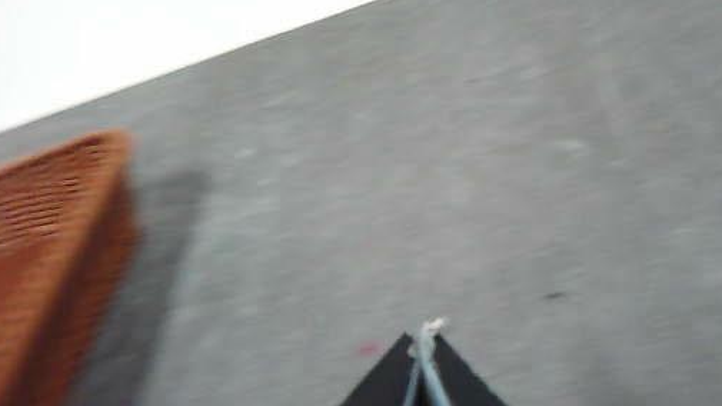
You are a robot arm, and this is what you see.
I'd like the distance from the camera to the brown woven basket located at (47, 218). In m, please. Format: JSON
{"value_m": 0.449}
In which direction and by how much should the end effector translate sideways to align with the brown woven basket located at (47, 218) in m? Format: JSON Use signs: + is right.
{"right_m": -0.263}
